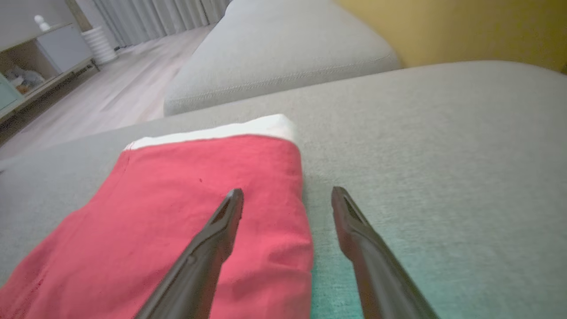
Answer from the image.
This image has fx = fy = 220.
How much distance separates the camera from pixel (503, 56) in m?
0.380 m
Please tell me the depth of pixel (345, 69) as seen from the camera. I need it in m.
0.440 m
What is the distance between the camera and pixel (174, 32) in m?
3.018 m
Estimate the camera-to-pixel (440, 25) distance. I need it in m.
0.379 m
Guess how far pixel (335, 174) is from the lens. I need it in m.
0.173 m
